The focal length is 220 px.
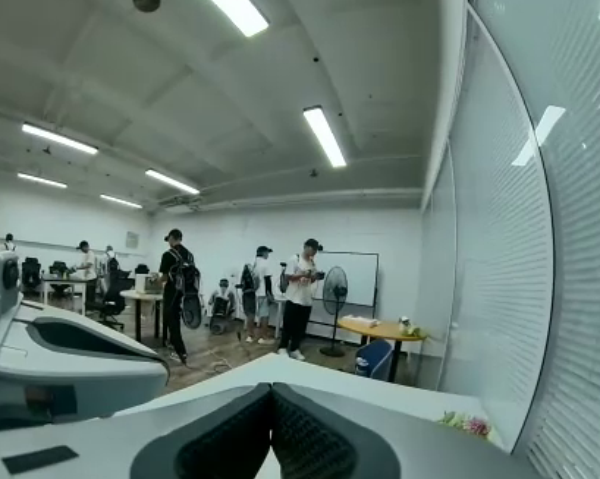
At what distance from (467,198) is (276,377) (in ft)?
4.866

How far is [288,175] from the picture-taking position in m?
4.831

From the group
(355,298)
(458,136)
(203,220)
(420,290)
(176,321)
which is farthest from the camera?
(203,220)

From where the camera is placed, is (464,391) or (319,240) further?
(319,240)

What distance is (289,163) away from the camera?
470.5cm

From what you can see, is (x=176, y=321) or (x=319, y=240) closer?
(x=176, y=321)

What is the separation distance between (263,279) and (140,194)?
4809mm

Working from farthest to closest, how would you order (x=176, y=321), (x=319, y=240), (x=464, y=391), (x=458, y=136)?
(x=319, y=240) → (x=176, y=321) → (x=458, y=136) → (x=464, y=391)

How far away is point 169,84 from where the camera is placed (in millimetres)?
2576

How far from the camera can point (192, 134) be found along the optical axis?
12.357 ft

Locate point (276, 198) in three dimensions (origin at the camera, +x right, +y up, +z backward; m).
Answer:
(-0.452, 0.817, -4.373)

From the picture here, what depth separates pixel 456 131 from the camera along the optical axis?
1.377 metres

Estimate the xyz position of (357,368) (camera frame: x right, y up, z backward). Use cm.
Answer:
(39.4, -82.7, -128.5)

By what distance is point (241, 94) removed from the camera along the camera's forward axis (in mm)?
2950

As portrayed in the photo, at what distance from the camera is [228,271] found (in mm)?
5077

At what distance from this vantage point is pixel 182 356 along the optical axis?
2169mm

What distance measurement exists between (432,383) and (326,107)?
360.8 cm

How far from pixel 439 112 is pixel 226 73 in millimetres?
2537

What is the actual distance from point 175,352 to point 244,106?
3.690m

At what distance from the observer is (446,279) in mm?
1650

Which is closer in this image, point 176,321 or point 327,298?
point 176,321

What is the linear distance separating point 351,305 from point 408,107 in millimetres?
3153

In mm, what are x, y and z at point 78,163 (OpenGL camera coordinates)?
(-5093, 2059, -3721)
